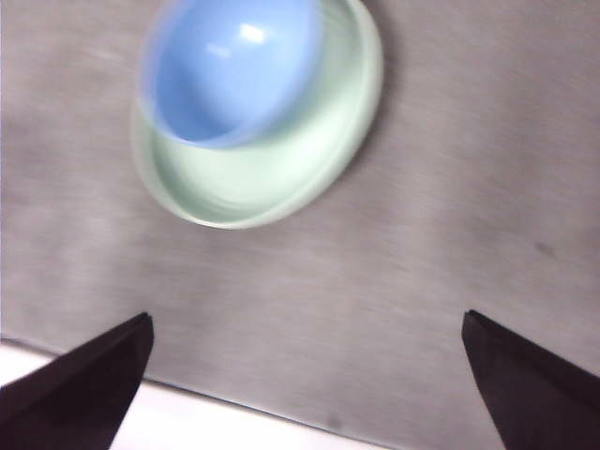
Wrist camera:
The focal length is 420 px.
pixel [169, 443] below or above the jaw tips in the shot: Below.
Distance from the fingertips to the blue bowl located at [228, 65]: 0.282 m.
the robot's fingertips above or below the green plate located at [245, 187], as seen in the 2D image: Below.
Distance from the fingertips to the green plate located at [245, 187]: 0.210 m.
